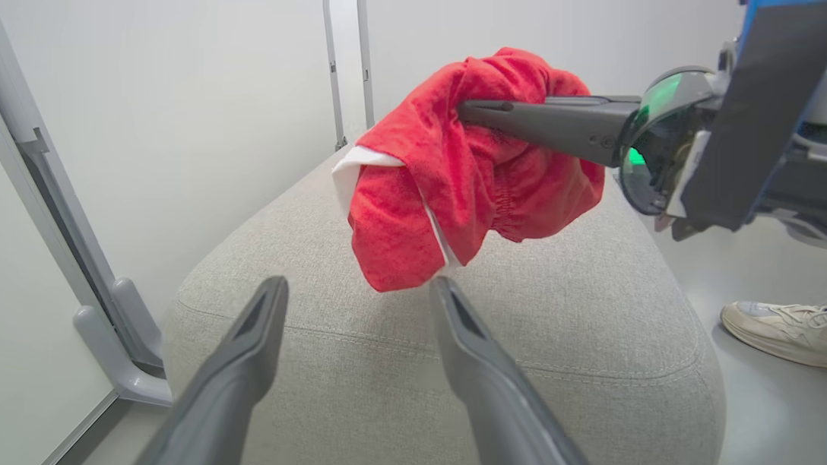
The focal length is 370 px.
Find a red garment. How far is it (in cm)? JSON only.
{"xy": [506, 186], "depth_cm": 20.6}
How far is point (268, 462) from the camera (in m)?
0.422
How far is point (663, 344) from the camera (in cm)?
27.5
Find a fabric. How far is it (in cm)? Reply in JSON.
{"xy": [360, 438], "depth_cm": 34.1}
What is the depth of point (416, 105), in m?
0.187
